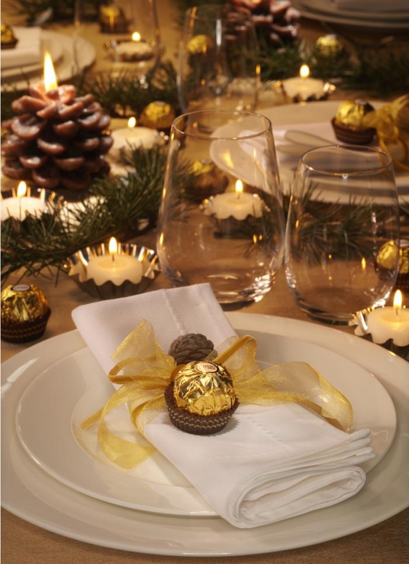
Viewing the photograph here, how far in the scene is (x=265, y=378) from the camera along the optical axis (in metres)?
0.48

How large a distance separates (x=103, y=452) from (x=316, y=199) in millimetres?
277

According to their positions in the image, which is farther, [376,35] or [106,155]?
[376,35]

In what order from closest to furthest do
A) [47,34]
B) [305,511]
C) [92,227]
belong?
[305,511] → [92,227] → [47,34]

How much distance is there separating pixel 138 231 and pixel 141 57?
1.48 ft

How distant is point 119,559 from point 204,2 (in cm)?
158

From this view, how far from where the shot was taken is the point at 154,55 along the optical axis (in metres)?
1.18

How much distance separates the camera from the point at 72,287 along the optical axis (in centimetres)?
73

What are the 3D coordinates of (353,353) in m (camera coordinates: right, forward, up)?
(0.11, 0.56, -0.05)

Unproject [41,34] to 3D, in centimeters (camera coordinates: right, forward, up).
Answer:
(-29, 131, 43)

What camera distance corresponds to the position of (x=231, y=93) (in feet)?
3.49

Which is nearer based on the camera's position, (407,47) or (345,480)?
(345,480)

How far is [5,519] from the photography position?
0.44 metres

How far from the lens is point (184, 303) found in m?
0.55

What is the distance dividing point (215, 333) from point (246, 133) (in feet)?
0.69

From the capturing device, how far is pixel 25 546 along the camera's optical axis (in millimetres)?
426

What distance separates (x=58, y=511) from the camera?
40cm

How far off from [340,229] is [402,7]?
41.2 inches

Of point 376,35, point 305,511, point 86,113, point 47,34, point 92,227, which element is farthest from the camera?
point 376,35

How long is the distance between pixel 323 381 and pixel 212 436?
0.08m

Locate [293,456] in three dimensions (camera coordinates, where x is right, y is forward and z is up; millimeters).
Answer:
(48, 401, -93)

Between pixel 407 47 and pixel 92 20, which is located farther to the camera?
pixel 407 47

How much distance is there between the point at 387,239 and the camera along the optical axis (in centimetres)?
61
